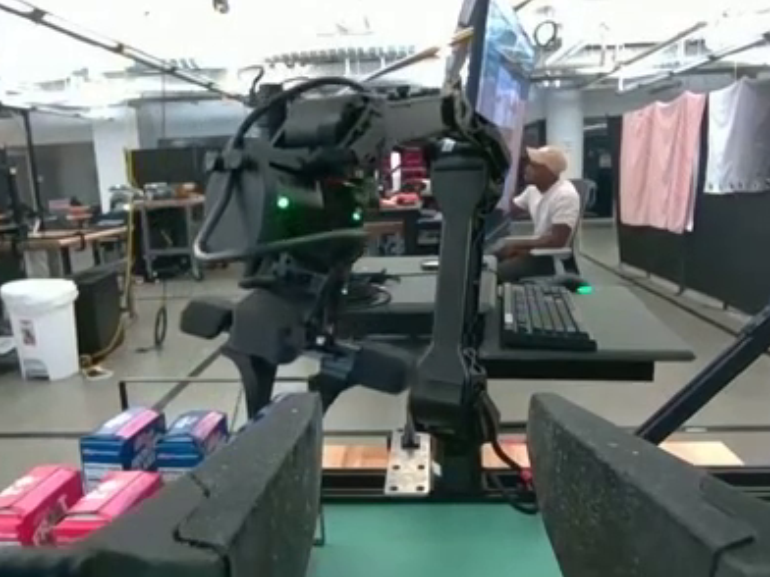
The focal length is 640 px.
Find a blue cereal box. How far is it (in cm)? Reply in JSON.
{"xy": [116, 450], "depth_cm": 52.2}
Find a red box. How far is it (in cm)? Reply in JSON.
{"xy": [124, 487], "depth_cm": 43.8}
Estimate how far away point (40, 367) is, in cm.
393.2
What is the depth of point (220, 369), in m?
3.986
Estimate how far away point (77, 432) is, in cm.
312.0
